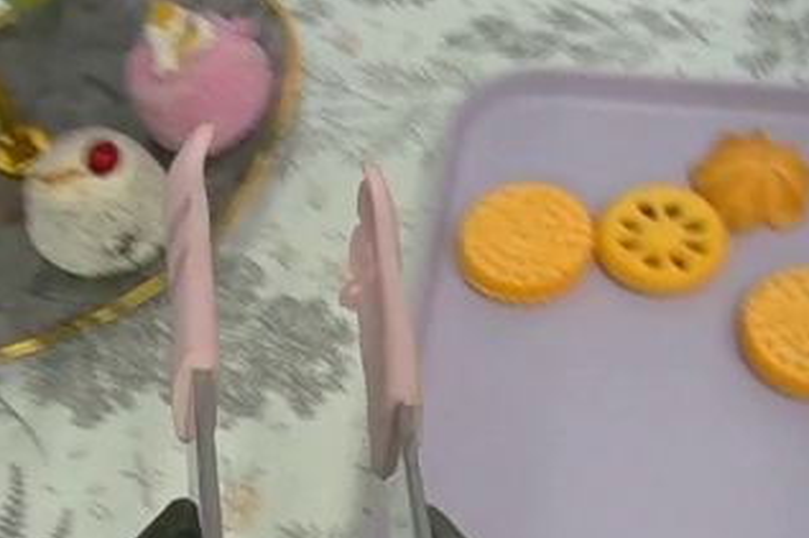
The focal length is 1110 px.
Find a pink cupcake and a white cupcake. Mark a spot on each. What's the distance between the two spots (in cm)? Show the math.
Pink cupcake: at (202, 77), depth: about 40.7 cm
White cupcake: at (95, 195), depth: about 39.5 cm
Gap in the image plane: about 5.9 cm
Depth gap = 40.7 - 39.5 = 1.2 cm
Total distance = sqrt(gap in the image plane^2 + depth gap^2) = sqrt(5.9^2 + 1.2^2) = 6.0 cm
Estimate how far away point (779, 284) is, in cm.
36.6
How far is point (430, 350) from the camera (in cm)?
38.2
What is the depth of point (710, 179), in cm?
39.5
